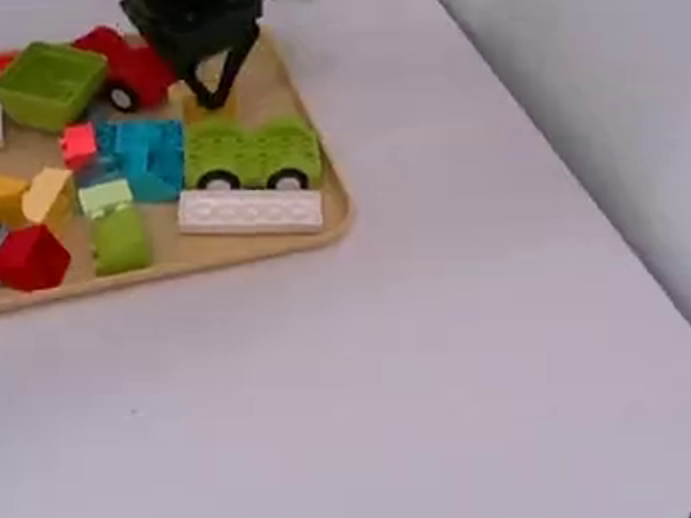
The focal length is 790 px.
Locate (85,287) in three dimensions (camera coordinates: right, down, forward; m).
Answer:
(-0.161, 0.017, 0.480)

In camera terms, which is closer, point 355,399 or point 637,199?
point 355,399

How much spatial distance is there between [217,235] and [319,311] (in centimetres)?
9.0

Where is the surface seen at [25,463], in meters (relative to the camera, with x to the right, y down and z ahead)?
(-0.171, 0.109, 0.415)

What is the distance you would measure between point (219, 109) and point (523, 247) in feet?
0.812

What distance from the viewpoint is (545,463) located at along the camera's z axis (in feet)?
1.445

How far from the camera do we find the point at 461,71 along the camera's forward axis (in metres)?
0.679

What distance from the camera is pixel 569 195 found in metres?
0.585

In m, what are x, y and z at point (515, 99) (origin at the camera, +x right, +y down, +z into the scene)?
(0.151, -0.142, 0.699)

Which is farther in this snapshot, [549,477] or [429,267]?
[429,267]

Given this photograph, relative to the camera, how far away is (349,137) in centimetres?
60.9

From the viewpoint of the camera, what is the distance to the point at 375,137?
0.611 metres

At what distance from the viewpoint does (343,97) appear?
0.641m

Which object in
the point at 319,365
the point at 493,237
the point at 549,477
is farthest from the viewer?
the point at 493,237

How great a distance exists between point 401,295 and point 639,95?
0.220 meters

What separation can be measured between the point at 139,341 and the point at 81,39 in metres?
0.285

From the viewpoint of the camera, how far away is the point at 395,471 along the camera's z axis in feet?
1.411

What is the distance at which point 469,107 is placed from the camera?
2.117 feet

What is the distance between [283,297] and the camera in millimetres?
501

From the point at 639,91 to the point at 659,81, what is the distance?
0.022 m

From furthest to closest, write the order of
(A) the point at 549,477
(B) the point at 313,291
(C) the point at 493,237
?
(C) the point at 493,237 → (B) the point at 313,291 → (A) the point at 549,477

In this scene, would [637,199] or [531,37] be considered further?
[531,37]

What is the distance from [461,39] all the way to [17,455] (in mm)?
507
